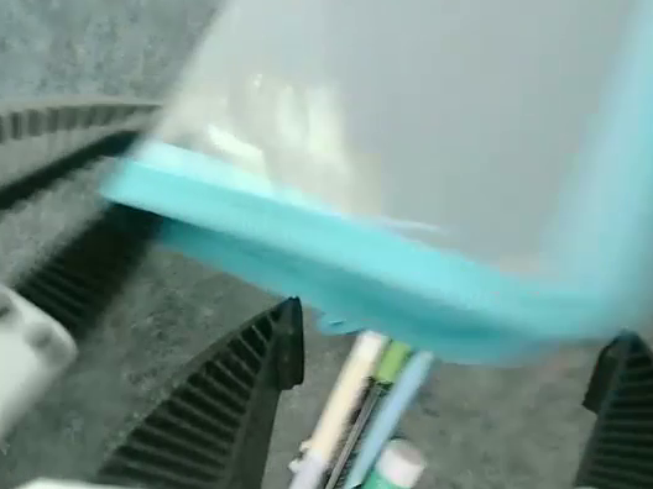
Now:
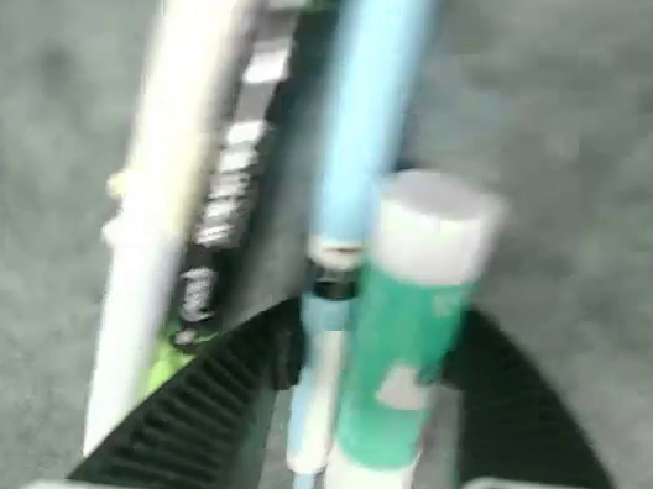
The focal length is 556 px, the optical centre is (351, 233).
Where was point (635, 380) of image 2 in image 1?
out of view
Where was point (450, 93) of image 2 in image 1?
[439, 415]
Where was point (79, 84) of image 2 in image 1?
[302, 393]
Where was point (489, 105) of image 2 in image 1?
[452, 422]
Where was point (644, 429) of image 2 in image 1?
out of view
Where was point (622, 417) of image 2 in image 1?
out of view
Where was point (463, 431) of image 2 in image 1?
on the gripper
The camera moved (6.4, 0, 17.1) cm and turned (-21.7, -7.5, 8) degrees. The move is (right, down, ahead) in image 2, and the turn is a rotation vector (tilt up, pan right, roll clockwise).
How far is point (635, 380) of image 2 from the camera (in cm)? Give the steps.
In image 1: out of view, so can't triangulate
Depth by eye ≈ 12.6 cm
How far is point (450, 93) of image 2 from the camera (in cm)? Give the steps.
In image 1: (439, 415)
Lens distortion: small
Without the rotation = (439, 415) rotated by (21.7, 7.5, -8) degrees = (520, 182)
Parallax in y = 182 - 93 = 89 px
Pixels from centre = 182 - 233 = -51 px
Depth = (focal length * move down - pixels from centre * move ahead) / parallax = (556 * 0 - (-51) * 17.1) / 89 = (0 - (-872.1)) / 89 = 872.1 / 89 = 9.8 cm
